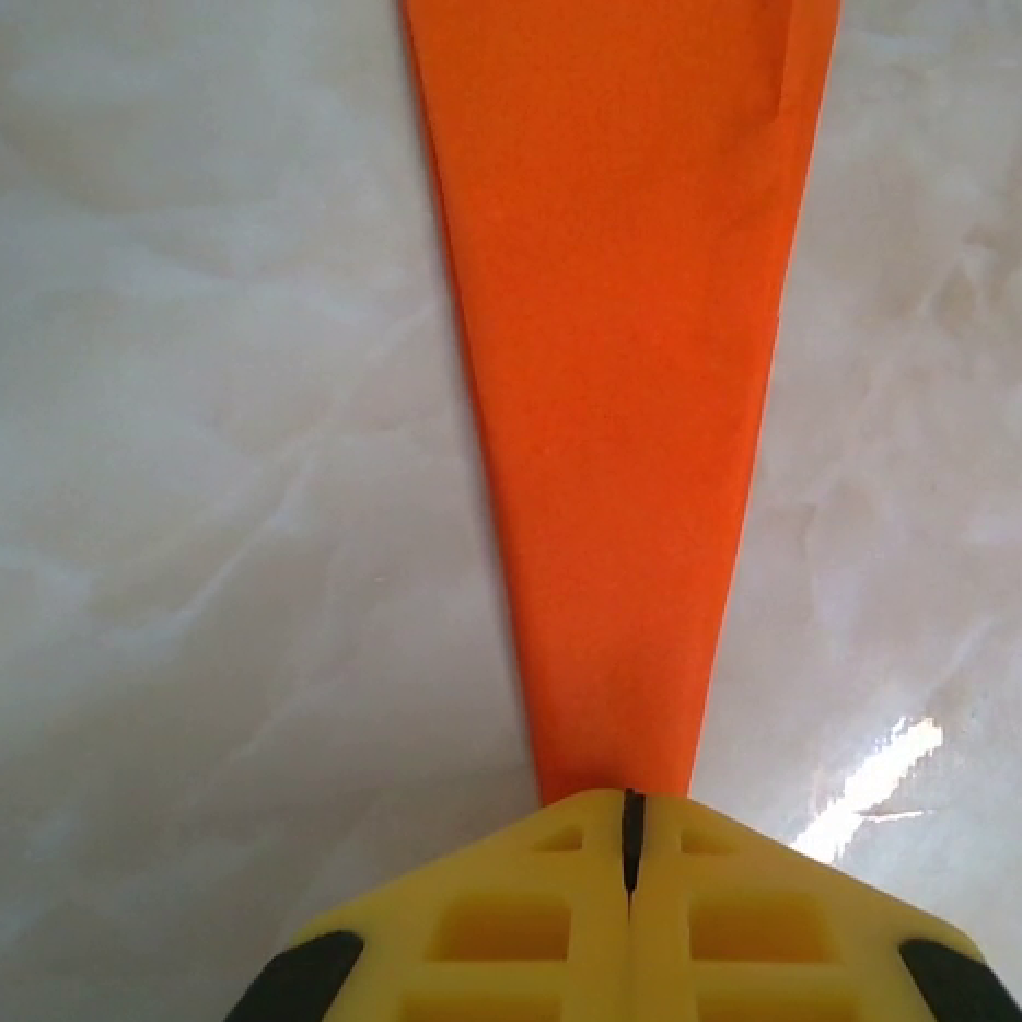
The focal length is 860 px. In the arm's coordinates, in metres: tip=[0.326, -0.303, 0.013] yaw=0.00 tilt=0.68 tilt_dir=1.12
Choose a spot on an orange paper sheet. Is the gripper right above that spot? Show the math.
Orange paper sheet: at (622, 141)
Going straight down, the gripper lands at: (622, 841)
Error right in the picture ~ -0.002 m
Error up in the picture ~ 0.082 m
Picture right, in the arm's axes = (cos(yaw), sin(yaw)) = (cos(0.00), sin(0.00)) = (1.000, 0.000)
Picture up, in the arm's axes = (-sin(yaw), cos(yaw)) = (0.000, 1.000)
Move = error right * picture right + error up * picture up = -0.002 * (1.000, 0.000) + 0.082 * (0.000, 1.000) = (-0.002, 0.082) m
Goal = tip + move = (0.326, -0.303) + (-0.002, 0.082) = (0.324, -0.221) m
Length of the move = sqrt((-0.002)**2 + 0.082**2) = 0.082 m
Lined up (within 0.02 m)? 0.082 >= 0.02, so no
